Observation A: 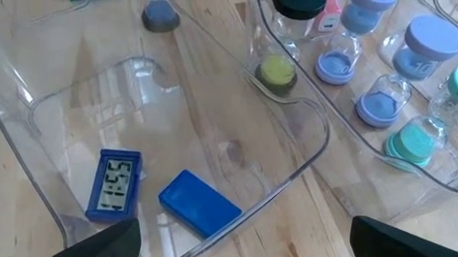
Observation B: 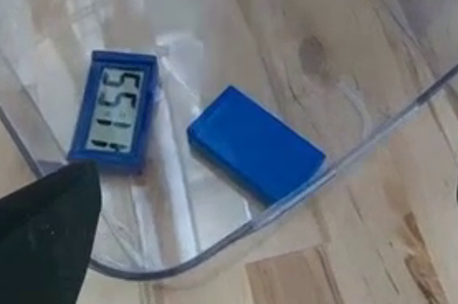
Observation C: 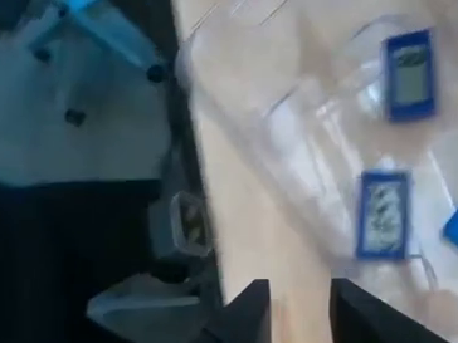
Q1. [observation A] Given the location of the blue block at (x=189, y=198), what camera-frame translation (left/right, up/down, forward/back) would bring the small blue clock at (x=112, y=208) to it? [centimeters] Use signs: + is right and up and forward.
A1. (+6.1, +0.7, +0.7)

